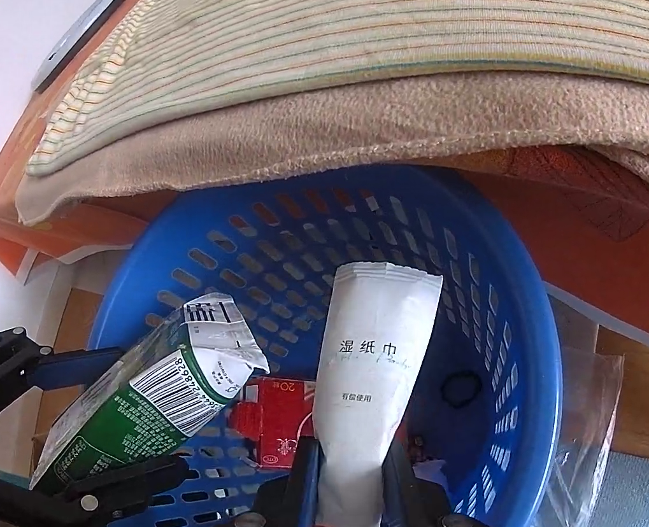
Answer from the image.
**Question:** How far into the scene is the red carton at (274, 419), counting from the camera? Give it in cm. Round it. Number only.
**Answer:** 30

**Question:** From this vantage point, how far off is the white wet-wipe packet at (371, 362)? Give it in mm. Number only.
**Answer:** 119

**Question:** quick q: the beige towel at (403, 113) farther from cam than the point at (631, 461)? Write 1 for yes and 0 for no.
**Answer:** 0

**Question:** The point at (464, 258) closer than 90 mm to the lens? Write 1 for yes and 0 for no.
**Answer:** 0

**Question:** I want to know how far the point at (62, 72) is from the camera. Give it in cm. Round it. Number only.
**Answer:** 47

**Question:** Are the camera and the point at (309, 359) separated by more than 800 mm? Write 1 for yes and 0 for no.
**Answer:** 0

